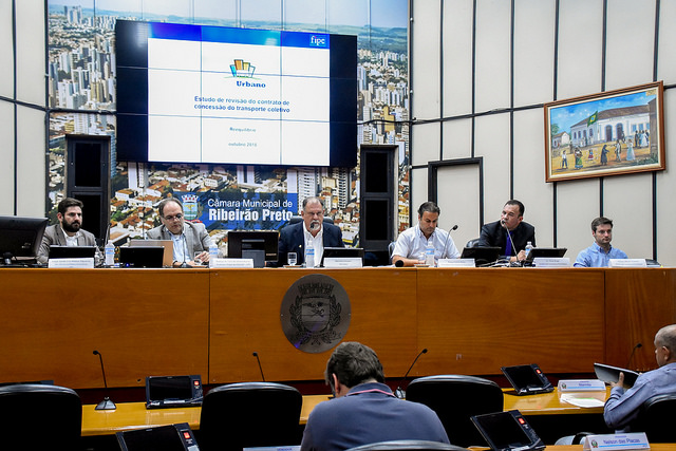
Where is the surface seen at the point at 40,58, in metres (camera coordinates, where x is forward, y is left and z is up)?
(6.30, 3.28, 1.84)

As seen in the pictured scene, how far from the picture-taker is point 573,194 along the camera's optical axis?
6238 mm

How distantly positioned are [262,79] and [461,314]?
4.54 m

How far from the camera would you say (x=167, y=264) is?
4.03 metres

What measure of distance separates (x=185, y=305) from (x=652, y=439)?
216 cm

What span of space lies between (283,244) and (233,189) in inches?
82.3

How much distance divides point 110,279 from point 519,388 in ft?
6.94

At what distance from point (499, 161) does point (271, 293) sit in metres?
4.61

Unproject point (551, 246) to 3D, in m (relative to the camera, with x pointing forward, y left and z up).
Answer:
(6.35, -2.37, -0.23)

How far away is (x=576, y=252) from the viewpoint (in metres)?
6.17

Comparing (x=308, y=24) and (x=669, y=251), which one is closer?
(x=669, y=251)

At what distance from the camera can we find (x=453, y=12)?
23.6 feet

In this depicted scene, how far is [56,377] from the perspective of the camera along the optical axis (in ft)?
9.10

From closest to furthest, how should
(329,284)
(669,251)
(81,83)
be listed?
(329,284) → (669,251) → (81,83)

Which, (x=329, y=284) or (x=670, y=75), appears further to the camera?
(x=670, y=75)

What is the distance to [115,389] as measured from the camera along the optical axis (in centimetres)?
283

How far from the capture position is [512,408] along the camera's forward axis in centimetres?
260

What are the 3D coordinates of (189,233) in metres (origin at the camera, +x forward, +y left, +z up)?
(4.89, 1.27, -0.07)

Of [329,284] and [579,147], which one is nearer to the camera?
[329,284]

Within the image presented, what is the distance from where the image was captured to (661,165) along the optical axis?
5496 mm

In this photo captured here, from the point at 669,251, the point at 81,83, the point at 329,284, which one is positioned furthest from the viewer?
the point at 81,83

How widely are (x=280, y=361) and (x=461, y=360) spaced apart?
100cm

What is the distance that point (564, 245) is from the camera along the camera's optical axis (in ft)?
20.6
